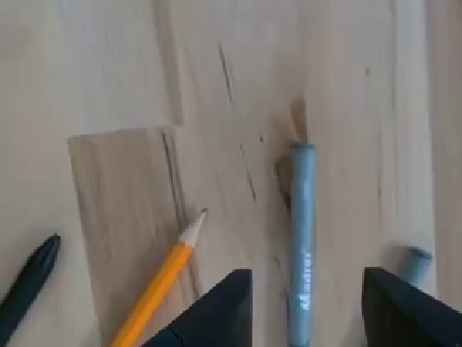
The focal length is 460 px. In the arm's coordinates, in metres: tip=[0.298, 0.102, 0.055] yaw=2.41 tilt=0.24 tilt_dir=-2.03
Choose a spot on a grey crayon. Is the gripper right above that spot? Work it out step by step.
Grey crayon: at (299, 256)
Where the gripper would land: (308, 237)
Offset right in the image ≈ -0.004 m
Offset up in the image ≈ -0.008 m
Image right, in the arm's axes = (cos(yaw), sin(yaw)) = (cos(2.41), sin(2.41)) = (-0.744, 0.668)
Image up, in the arm's axes = (-sin(yaw), cos(yaw)) = (-0.668, -0.744)
Move = offset right × image right + offset up × image up = -0.004 × (-0.744, 0.668) + (-0.008) × (-0.668, -0.744) = (0.008, 0.003) m
New position = tip + move = (0.298, 0.102) + (0.008, 0.003) = (0.306, 0.105) m
Length of the move = √(0.008² + 0.003²) = 0.009 m
Lined up (within 0.02 m)? 0.009 < 0.02, so yes
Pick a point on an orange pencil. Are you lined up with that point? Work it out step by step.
Orange pencil: at (149, 293)
Where the gripper would land: (308, 237)
Offset right in the image ≈ -0.060 m
Offset up in the image ≈ -0.022 m
Image right, in the arm's axes = (cos(yaw), sin(yaw)) = (cos(2.41), sin(2.41)) = (-0.744, 0.668)
Image up, in the arm's axes = (-sin(yaw), cos(yaw)) = (-0.668, -0.744)
Move = offset right × image right + offset up × image up = -0.060 × (-0.744, 0.668) + (-0.022) × (-0.668, -0.744) = (0.059, -0.024) m
New position = tip + move = (0.298, 0.102) + (0.059, -0.024) = (0.357, 0.078) m
Length of the move = √(0.059² + (-0.024)²) = 0.064 m
Lined up (within 0.02 m)? 0.064 ≥ 0.02, so no
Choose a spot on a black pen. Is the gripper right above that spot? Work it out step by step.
Black pen: at (9, 309)
Where the gripper would land: (308, 237)
Offset right in the image ≈ -0.113 m
Offset up in the image ≈ -0.029 m
Image right, in the arm's axes = (cos(yaw), sin(yaw)) = (cos(2.41), sin(2.41)) = (-0.744, 0.668)
Image up, in the arm's axes = (-sin(yaw), cos(yaw)) = (-0.668, -0.744)
Move = offset right × image right + offset up × image up = -0.113 × (-0.744, 0.668) + (-0.029) × (-0.668, -0.744) = (0.103, -0.054) m
New position = tip + move = (0.298, 0.102) + (0.103, -0.054) = (0.401, 0.048) m
Length of the move = √(0.103² + (-0.054)²) = 0.116 m
Lined up (within 0.02 m)? 0.116 ≥ 0.02, so no
